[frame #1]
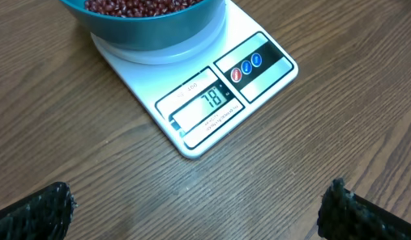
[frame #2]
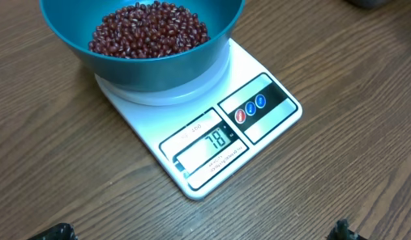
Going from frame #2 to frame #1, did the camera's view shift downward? yes
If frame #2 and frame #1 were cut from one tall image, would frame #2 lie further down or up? up
